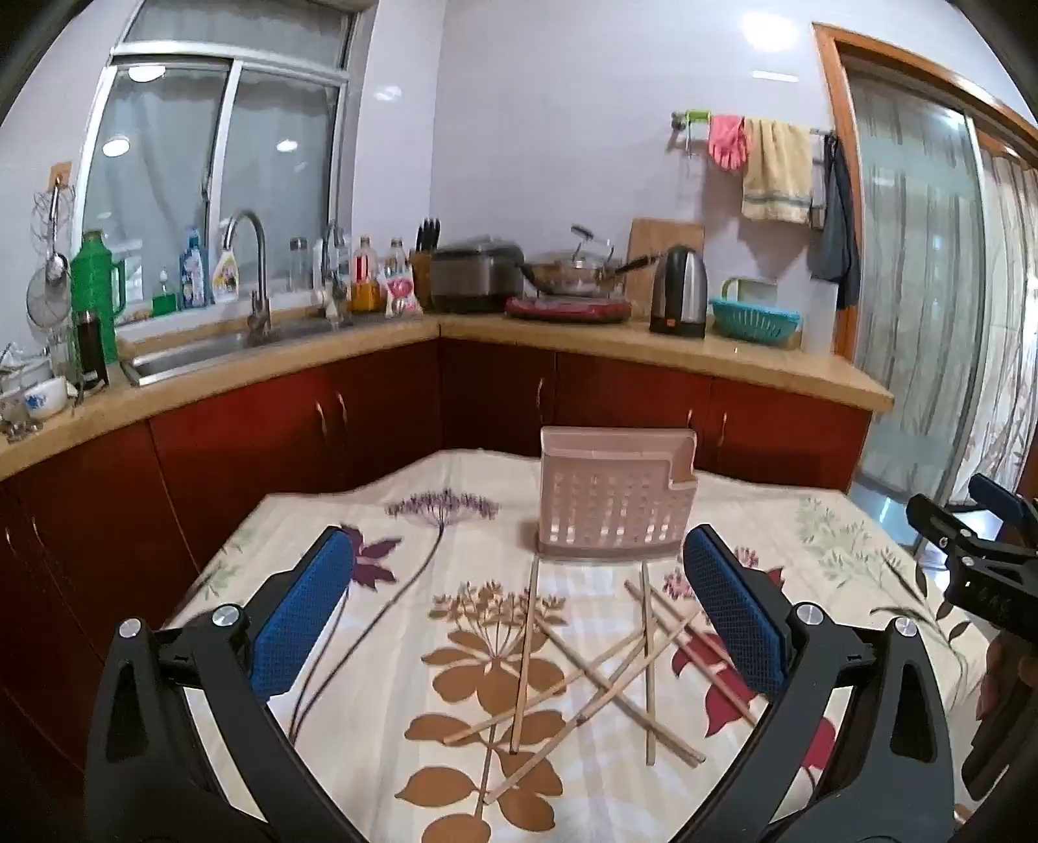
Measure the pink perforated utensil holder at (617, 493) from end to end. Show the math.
Physical size ~ 15.8 cm
Opposite edges: (616, 561), (618, 428)
Size in pixels = sqrt((618 - 616)**2 + (561 - 428)**2) = 133 px
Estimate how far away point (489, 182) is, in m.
1.461
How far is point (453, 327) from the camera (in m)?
1.039
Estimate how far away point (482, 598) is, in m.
0.395
